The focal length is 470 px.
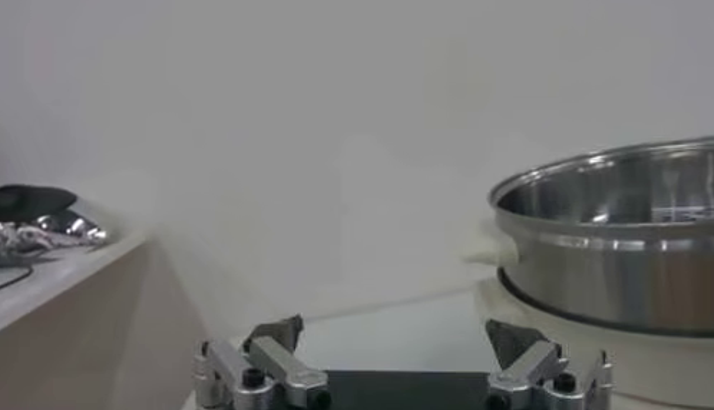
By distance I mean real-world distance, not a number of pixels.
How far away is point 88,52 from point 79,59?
0.057 ft

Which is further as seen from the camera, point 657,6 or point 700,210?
point 657,6

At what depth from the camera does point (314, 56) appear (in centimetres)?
69.3

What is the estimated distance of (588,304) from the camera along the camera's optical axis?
1.009 feet

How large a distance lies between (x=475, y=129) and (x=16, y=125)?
0.70 metres

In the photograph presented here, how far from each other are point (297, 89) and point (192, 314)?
0.41 meters

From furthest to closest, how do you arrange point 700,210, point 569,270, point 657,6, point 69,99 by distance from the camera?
point 69,99 → point 657,6 → point 700,210 → point 569,270

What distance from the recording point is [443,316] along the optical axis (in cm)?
70.0

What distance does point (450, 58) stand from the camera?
684 millimetres

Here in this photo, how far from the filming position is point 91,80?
0.72 m

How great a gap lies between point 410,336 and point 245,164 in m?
0.36

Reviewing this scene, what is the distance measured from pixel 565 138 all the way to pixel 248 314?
0.58 metres

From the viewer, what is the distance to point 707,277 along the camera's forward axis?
26.2cm

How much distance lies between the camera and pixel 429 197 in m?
0.73

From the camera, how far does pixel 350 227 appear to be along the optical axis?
751mm

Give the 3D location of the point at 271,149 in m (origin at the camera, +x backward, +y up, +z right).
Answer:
(-0.727, 0.084, -0.129)

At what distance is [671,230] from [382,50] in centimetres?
50.6

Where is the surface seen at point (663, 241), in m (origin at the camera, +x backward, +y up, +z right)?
(-0.268, -0.021, 0.180)

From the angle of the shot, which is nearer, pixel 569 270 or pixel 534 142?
pixel 569 270

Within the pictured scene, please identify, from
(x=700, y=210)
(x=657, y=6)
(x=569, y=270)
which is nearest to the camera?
(x=569, y=270)

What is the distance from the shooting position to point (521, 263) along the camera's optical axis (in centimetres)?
35.6

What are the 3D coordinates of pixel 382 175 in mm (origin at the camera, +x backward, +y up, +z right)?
(-729, 45, 39)
